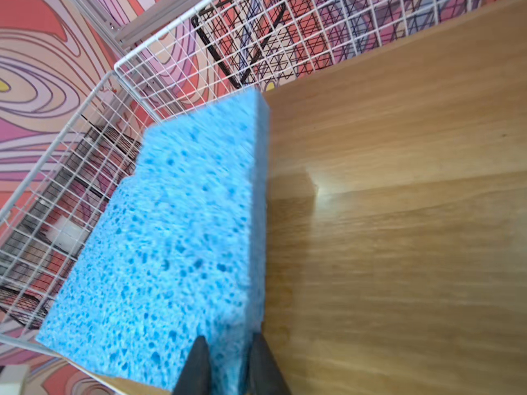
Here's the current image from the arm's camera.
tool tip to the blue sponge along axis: 2.9 cm
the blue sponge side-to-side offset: left 2.5 cm
